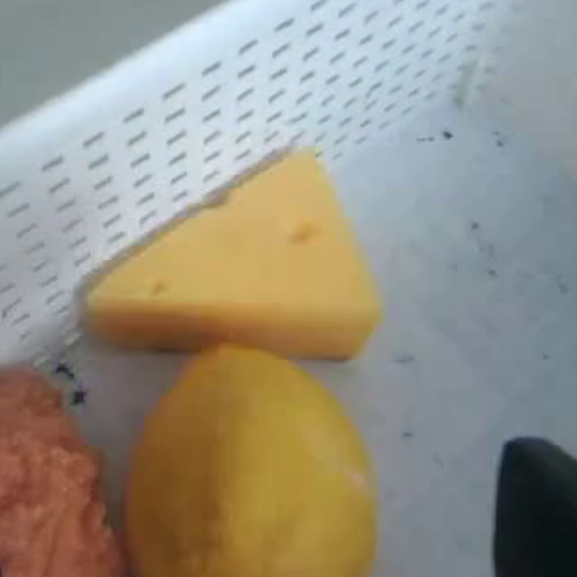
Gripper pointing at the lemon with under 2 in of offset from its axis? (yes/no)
yes
